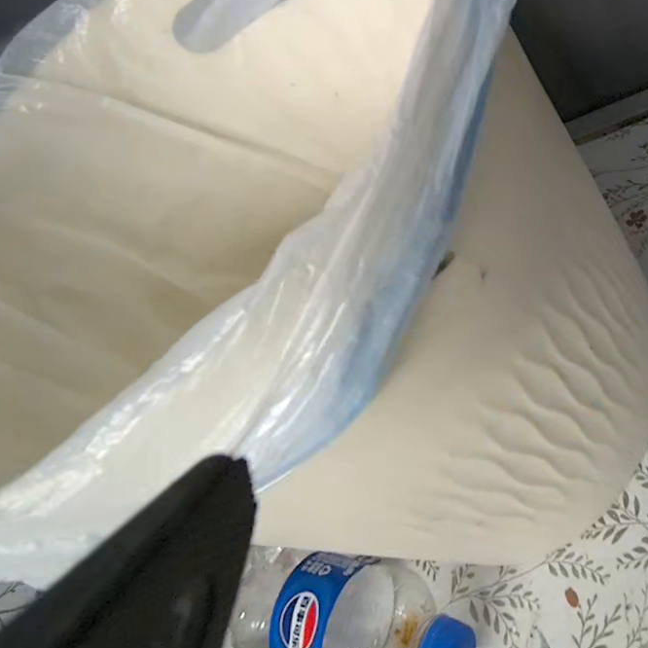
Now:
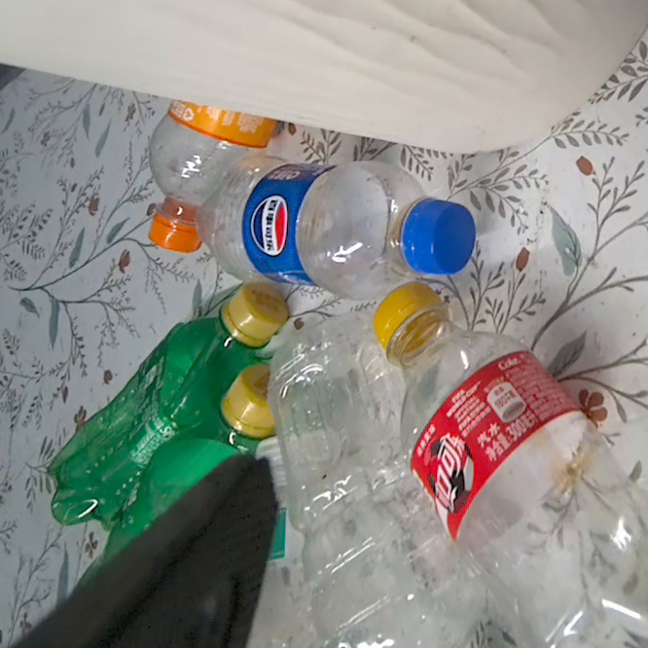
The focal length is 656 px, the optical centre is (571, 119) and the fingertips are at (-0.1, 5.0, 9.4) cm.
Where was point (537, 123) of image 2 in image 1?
[536, 549]
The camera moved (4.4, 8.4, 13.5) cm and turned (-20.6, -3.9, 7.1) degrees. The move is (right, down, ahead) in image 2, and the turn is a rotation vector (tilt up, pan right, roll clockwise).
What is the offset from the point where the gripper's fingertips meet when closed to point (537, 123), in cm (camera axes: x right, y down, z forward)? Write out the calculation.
In image 1: (536, 549)
Lens distortion: small, but non-square pixels can throw off triangulation
Depth by eye ≈ 29.9 cm
Right of the camera = (x − centre x) × depth / focal length = (537 − 571) × 29.9 / 656 = -1.5 cm
Down from the camera = (y − centre y) × depth / focal length = (123 − 119) × 29.9 / 656 = 0.2 cm
From the fingertips = (right, down, depth) − fingertips = (-1.5, 0.2, 29.9) − (-0.1, 5.0, 9.4) = (-1.4, -4.8, 20.5) cm
Between the fingers? no
